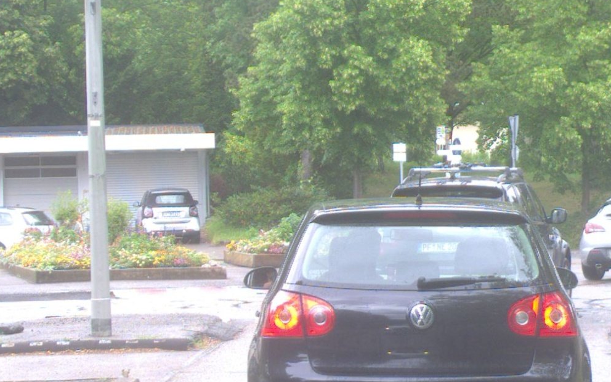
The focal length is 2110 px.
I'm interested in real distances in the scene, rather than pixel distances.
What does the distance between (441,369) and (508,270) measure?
0.73 metres

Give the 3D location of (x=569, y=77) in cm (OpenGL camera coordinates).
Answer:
(748, 320, -5967)

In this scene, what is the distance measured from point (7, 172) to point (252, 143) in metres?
9.05

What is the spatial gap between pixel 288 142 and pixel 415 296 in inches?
1991

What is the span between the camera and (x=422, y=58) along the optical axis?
5649 cm

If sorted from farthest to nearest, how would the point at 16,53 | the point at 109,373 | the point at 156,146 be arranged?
1. the point at 16,53
2. the point at 156,146
3. the point at 109,373

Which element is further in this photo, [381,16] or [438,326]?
[381,16]

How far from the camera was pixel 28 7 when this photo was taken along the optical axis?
80494mm

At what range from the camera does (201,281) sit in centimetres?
3224

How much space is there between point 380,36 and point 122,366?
3993cm

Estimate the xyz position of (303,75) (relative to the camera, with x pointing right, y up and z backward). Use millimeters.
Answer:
(-58, 3124, -57477)

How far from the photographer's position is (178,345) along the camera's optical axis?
65.1 ft

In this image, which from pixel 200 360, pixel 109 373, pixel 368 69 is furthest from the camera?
pixel 368 69

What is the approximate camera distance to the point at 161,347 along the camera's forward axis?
1983cm

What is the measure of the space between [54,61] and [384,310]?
231 ft

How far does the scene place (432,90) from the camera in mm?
56819

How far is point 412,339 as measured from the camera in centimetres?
981

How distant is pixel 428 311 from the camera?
9888 millimetres

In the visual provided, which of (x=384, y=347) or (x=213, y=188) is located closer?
(x=384, y=347)

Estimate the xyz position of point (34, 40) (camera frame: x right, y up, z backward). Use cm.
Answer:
(-1008, 557, -7906)

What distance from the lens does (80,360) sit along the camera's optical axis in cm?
1884

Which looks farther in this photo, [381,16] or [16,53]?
[16,53]

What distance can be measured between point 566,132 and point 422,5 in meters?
6.46
